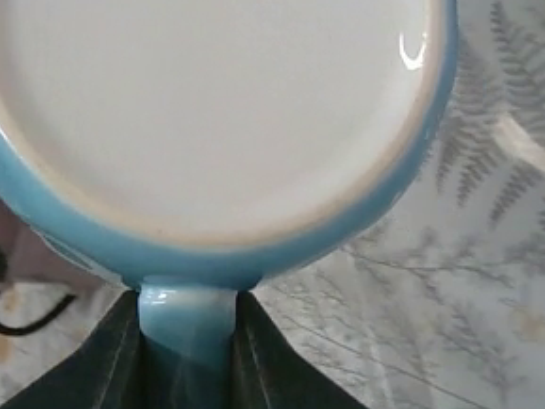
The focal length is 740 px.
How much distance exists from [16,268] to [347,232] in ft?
1.219

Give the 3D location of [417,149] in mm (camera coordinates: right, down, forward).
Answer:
(21, -8, 113)

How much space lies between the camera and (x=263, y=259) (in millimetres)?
108

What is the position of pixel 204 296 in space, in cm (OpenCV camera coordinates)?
(-1.0, 1.4, 11.0)

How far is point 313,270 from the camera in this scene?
1.262ft

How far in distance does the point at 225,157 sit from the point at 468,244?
0.243 meters

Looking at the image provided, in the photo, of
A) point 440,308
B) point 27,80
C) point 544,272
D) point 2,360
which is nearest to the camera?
point 27,80

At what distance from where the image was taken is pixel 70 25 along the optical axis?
4.21 inches

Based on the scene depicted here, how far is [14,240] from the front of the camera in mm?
436

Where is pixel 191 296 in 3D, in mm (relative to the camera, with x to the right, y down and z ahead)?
(-12, 14, 109)

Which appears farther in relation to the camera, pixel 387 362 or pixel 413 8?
pixel 387 362

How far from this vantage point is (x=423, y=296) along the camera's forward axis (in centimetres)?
34.2

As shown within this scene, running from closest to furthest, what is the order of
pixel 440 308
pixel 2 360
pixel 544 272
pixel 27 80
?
pixel 27 80 < pixel 544 272 < pixel 440 308 < pixel 2 360

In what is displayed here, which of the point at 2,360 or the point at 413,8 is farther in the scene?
the point at 2,360

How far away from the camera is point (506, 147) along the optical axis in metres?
0.327

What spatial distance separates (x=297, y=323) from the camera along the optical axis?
38.7 centimetres

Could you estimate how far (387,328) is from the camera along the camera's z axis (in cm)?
35.1

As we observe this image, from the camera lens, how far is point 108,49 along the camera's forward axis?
0.107m

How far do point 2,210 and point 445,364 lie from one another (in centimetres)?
30.6

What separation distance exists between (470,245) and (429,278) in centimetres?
2.4

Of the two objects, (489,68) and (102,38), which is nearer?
(102,38)

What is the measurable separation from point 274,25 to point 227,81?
0.011m
